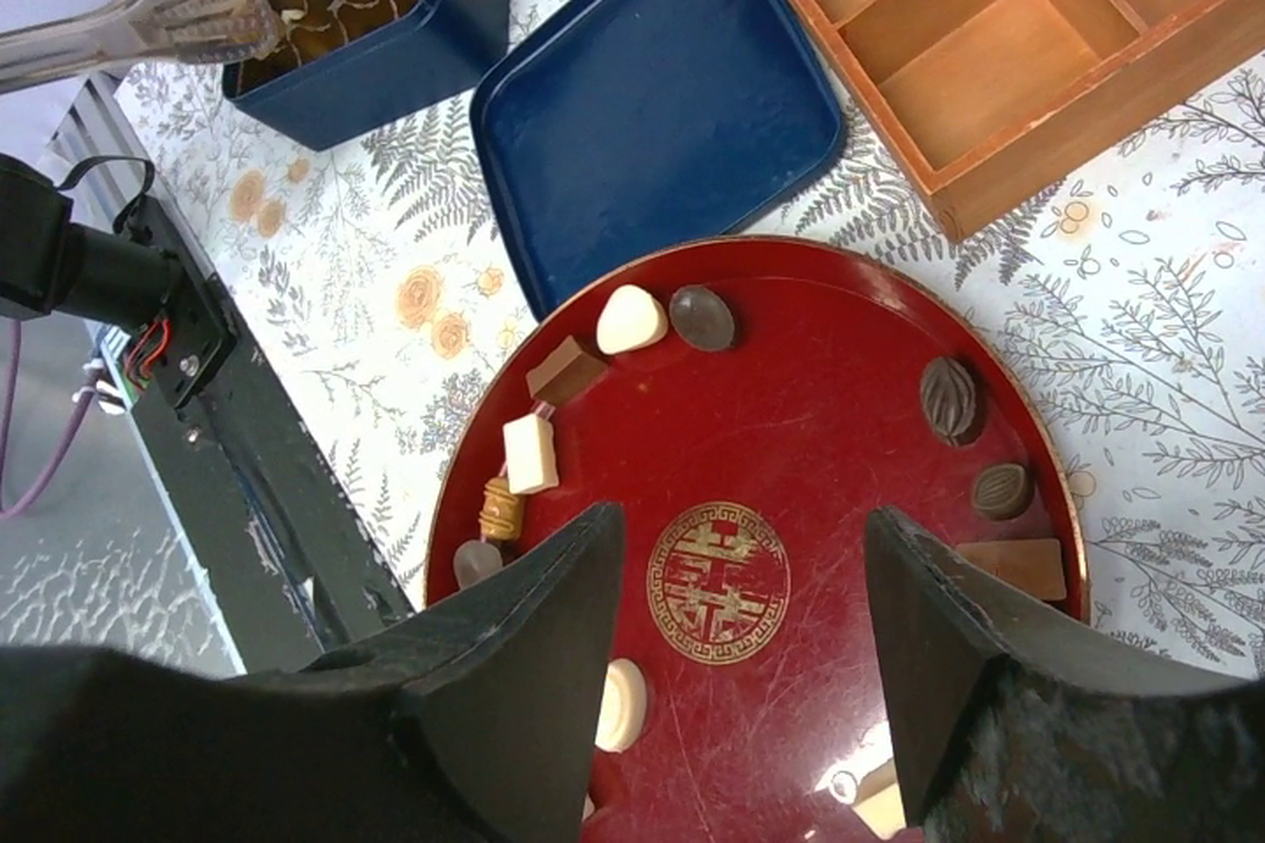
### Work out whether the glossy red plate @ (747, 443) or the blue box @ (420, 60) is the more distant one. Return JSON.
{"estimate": "blue box"}

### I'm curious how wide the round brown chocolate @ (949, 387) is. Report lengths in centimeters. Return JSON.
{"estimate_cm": 2.1}

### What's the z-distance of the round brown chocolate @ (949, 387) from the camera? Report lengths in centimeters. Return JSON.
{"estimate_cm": 29.2}

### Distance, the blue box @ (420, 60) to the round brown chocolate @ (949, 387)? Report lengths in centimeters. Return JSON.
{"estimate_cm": 36.5}

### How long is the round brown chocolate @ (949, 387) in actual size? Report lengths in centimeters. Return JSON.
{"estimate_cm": 3.2}

